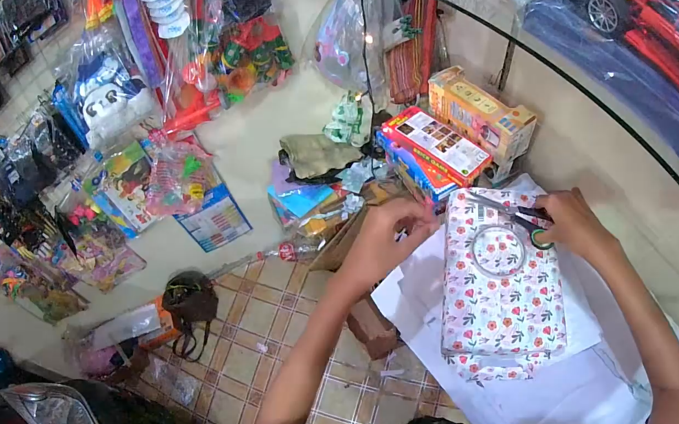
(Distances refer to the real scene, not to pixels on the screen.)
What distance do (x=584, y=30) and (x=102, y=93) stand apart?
93.4 cm

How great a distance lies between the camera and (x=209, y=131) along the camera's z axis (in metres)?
1.15

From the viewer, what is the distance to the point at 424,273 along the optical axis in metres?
0.54

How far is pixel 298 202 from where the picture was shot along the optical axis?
114.9cm

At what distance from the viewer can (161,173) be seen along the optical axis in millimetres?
1035

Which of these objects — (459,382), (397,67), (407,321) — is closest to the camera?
(459,382)

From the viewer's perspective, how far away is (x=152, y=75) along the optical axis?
0.74 m

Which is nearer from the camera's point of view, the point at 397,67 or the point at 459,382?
the point at 459,382

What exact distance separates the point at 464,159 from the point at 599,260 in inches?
11.12

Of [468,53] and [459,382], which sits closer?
[459,382]

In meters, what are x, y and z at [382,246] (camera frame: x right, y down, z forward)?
(0.048, 0.038, 0.370)

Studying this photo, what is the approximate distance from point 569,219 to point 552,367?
0.24m

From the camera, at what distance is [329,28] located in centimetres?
74.1

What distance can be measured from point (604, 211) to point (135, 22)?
1086 mm

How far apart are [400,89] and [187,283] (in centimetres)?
140.2

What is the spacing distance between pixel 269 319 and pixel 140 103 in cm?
118.4

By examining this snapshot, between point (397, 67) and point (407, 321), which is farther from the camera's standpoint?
point (397, 67)

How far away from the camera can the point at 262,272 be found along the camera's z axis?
1.71m

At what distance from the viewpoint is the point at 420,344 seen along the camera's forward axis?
523 millimetres

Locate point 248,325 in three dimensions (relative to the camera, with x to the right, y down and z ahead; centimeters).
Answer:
(-46.9, 54.5, 157.1)

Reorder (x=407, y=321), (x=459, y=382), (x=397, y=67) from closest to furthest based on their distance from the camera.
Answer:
1. (x=459, y=382)
2. (x=407, y=321)
3. (x=397, y=67)

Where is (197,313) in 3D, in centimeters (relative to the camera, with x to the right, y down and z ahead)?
(-75.6, 50.2, 159.6)

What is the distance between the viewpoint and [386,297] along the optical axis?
1.909ft
